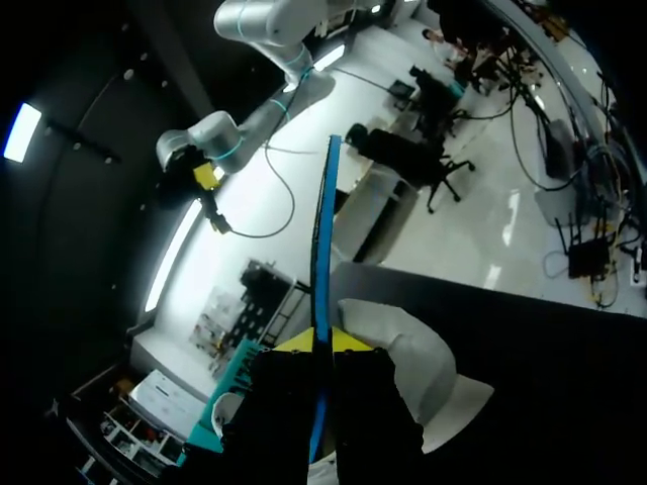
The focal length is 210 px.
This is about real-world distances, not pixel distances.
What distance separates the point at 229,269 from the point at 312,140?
7.829ft

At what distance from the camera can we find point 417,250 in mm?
1863

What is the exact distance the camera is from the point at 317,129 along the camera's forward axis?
313.5cm

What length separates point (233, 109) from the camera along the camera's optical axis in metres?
2.672

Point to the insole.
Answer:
(325, 252)

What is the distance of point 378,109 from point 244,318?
13.402 ft

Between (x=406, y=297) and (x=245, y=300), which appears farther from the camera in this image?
(x=245, y=300)

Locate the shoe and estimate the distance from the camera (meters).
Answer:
(413,369), 0.095 meters

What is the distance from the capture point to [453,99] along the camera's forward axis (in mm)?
2635

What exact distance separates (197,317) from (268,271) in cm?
165.2

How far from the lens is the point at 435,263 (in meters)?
1.482

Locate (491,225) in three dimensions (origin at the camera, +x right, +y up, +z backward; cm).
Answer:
(106.8, 14.2, -105.1)

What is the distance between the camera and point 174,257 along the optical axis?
2602mm

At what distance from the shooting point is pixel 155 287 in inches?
94.11

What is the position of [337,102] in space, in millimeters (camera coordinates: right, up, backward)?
(229, 2600, -3172)

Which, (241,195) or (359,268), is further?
(241,195)

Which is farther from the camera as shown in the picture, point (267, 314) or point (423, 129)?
point (267, 314)

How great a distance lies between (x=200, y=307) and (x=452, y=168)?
385.2 centimetres

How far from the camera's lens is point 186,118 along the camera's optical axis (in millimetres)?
2108
